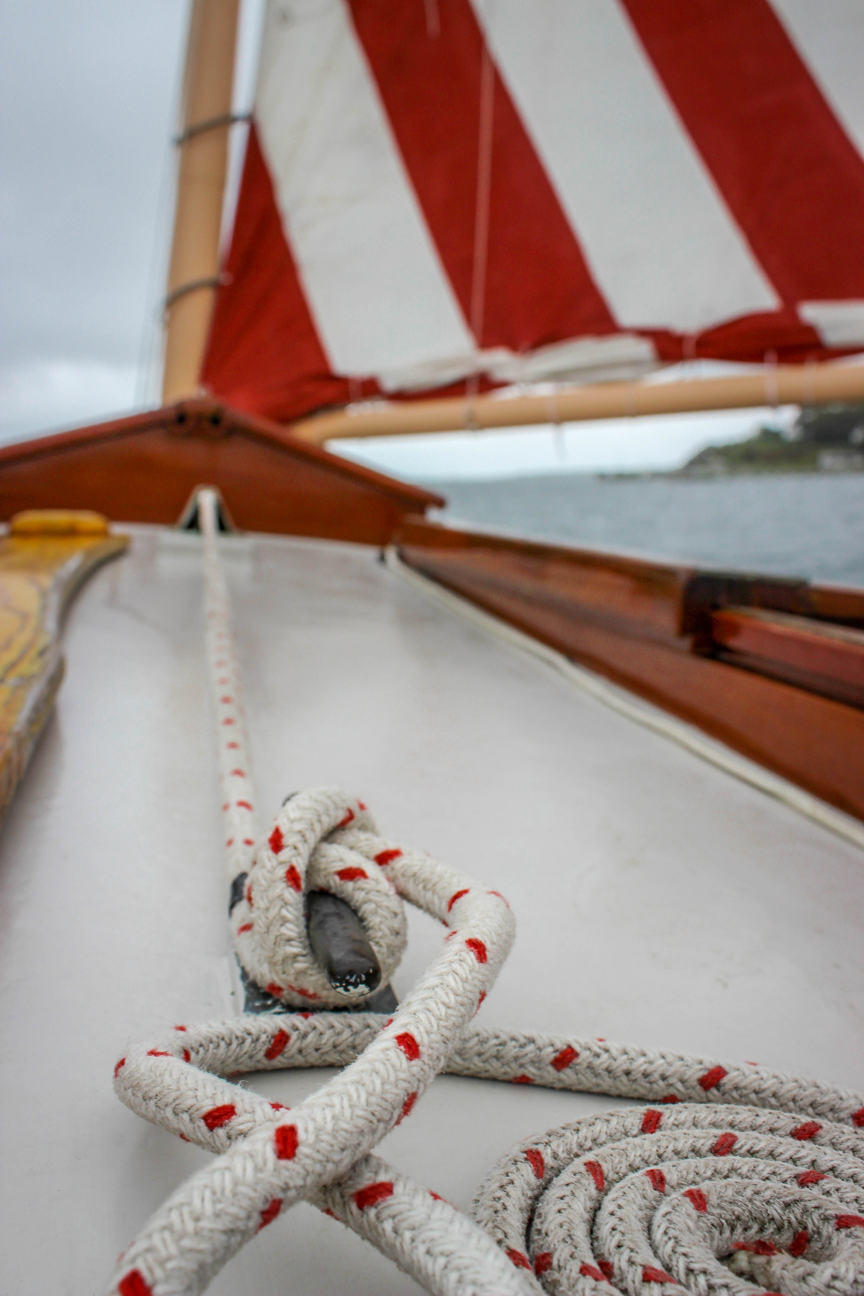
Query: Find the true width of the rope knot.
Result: 0.051 m
